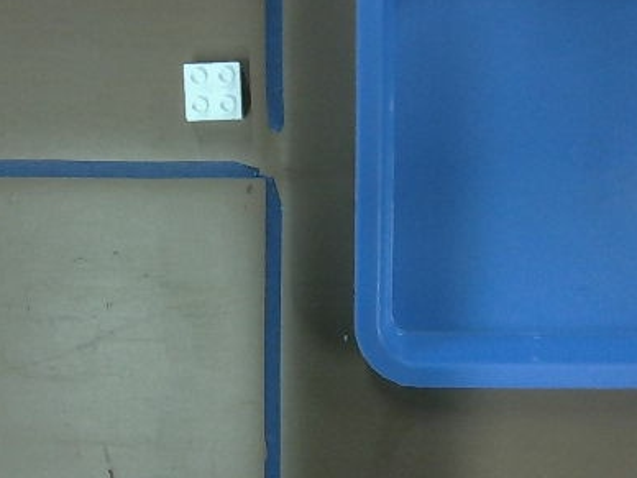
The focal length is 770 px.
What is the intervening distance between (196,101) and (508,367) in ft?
0.73

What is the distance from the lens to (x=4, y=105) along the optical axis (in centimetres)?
43.7

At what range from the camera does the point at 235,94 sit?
0.43 meters

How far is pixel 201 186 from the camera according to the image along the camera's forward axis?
17.56 inches

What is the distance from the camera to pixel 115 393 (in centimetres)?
46.5

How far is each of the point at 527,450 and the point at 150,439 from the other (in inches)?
9.13

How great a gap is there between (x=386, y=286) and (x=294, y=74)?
0.435ft

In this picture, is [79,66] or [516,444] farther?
[516,444]

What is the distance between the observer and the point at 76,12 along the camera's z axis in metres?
0.43

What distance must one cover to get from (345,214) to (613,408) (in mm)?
199

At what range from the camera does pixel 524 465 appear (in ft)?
1.59

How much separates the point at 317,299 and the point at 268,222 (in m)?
0.06

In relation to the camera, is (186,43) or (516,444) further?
(516,444)

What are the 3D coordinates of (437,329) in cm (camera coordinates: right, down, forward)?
(6.9, 5.3, 45.5)

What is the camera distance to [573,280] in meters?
0.46

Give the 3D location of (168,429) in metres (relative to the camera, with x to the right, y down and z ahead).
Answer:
(-0.092, 0.117, 0.468)

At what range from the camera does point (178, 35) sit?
433 millimetres

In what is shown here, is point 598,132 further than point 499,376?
Yes

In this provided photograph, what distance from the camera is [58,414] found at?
18.39 inches

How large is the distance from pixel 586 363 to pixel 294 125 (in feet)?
0.67

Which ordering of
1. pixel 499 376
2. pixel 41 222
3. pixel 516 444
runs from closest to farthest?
pixel 499 376, pixel 41 222, pixel 516 444

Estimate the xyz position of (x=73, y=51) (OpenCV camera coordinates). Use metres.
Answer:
(-0.141, -0.107, 0.432)

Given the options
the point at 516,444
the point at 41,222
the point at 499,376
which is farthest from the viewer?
the point at 516,444
